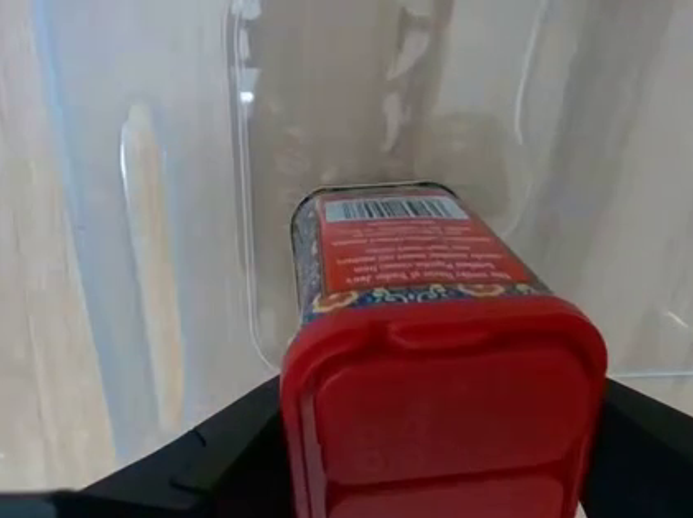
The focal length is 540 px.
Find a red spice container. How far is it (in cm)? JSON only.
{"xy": [446, 360], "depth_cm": 7.2}
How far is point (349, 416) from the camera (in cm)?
7.3
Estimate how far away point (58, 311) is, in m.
0.149
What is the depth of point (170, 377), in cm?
16.2
